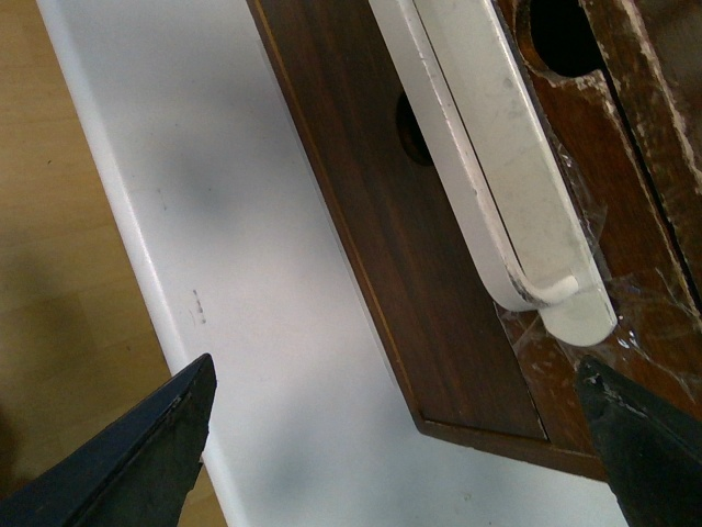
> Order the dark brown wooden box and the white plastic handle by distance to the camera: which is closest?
the white plastic handle
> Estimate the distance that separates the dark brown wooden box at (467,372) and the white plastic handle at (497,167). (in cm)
about 11.9 cm
